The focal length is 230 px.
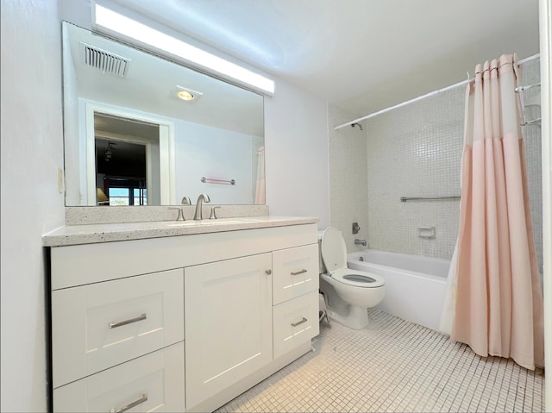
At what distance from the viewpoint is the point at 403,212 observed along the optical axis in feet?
8.68

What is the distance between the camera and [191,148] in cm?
162

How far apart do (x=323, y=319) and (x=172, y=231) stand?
1.54 meters

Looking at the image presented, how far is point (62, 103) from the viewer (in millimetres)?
1161

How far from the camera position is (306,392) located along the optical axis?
118 centimetres

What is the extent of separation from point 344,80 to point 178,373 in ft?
7.85

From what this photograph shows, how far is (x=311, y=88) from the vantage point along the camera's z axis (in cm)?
223

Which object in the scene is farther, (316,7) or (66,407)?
(316,7)

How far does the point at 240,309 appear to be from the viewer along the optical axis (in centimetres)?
112

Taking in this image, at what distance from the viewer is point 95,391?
78 centimetres

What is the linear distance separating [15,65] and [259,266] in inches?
41.6

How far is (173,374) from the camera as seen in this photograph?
92cm

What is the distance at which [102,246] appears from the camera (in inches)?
31.1

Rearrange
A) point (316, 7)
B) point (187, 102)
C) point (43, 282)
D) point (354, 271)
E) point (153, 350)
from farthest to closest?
point (354, 271) > point (187, 102) > point (316, 7) > point (153, 350) > point (43, 282)

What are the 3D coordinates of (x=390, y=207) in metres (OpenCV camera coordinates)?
(1.36, 0.01, 2.75)

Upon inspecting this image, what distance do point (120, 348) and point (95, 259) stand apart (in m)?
0.33

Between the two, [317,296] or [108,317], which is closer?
[108,317]

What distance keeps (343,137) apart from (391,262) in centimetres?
152

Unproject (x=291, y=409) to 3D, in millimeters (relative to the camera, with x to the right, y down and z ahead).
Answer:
(71, 953, 1086)

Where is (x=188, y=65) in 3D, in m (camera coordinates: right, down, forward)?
(-0.59, -0.95, 1.55)

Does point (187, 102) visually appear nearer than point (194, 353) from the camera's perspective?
No

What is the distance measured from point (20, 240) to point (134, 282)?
14.7 inches

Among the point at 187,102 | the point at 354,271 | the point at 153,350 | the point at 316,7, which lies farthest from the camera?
the point at 354,271
